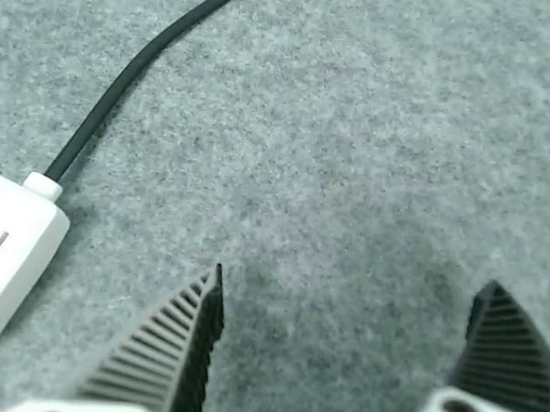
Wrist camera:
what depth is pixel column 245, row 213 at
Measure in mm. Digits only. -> 164
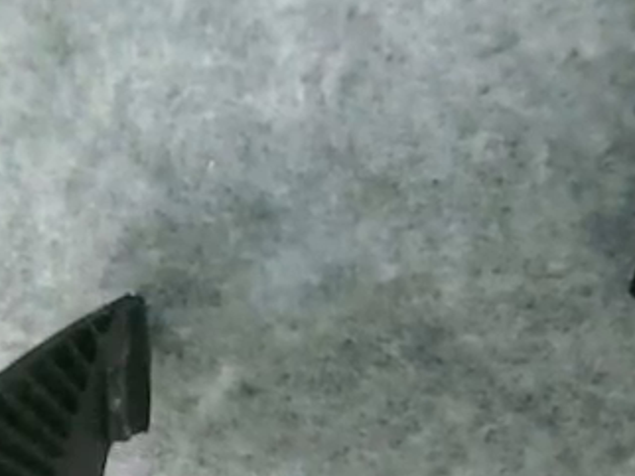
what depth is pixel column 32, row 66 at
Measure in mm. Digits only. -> 110
